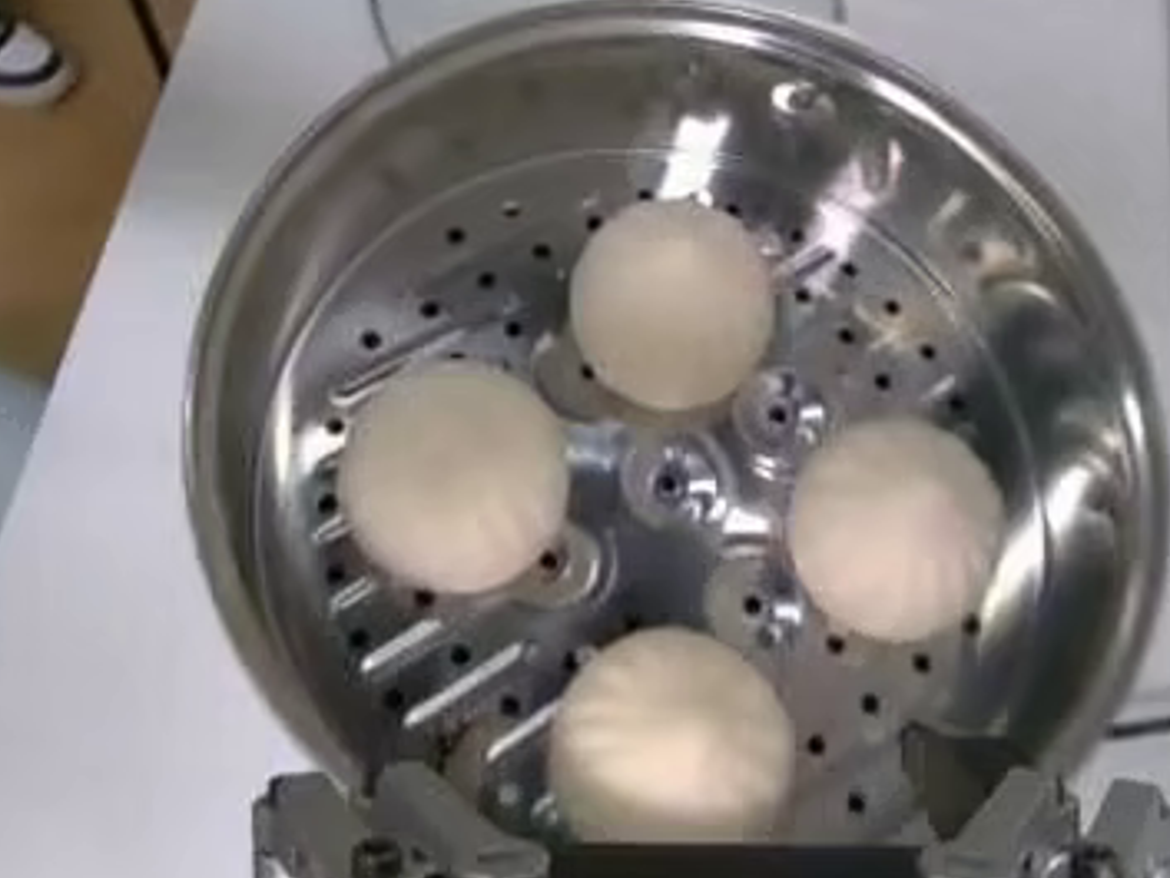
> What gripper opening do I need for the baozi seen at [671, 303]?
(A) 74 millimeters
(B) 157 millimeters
(A)
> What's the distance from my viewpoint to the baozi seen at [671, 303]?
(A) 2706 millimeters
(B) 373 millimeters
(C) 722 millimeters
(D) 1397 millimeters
(B)
